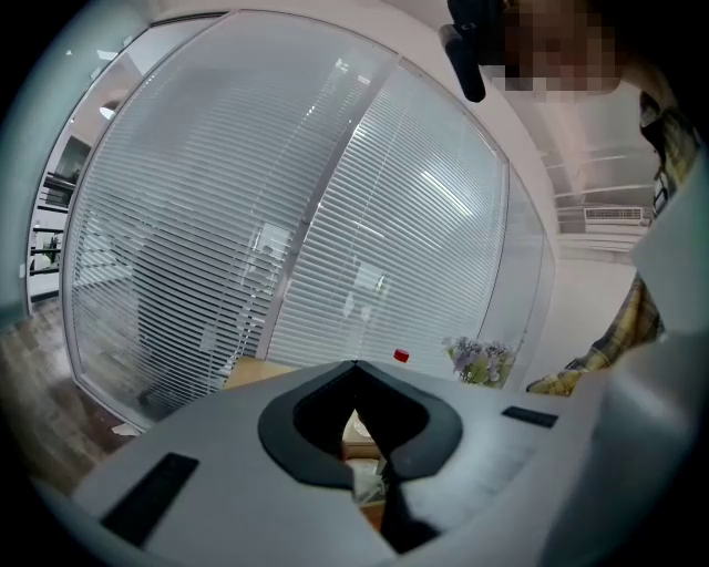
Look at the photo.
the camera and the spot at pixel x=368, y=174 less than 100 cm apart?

Yes.

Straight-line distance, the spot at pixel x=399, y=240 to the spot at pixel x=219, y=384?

81.5 cm.

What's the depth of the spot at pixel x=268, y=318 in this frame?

46.2 cm.

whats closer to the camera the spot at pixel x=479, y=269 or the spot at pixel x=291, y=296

The spot at pixel x=291, y=296.

